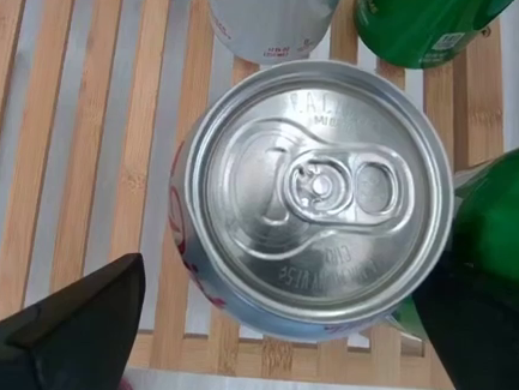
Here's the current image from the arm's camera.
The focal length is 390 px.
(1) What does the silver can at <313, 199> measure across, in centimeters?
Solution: Roughly 6.3cm.
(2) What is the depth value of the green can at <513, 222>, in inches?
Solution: Close to 3.6in.
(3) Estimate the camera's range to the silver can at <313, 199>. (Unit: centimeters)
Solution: The silver can at <313, 199> sits about 8.3cm away.
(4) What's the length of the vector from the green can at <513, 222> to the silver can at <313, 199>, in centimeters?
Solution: Roughly 5.0cm in a straight line.
